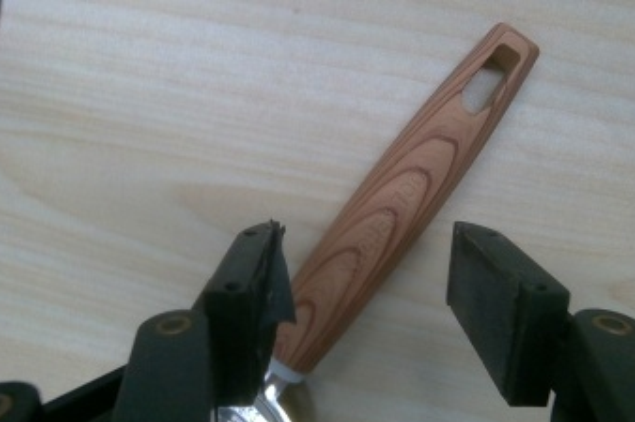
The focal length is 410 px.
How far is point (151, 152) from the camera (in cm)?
14.5
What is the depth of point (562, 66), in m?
0.131
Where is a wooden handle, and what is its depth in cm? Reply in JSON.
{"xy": [404, 188], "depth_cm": 12.8}
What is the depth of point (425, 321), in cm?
14.6
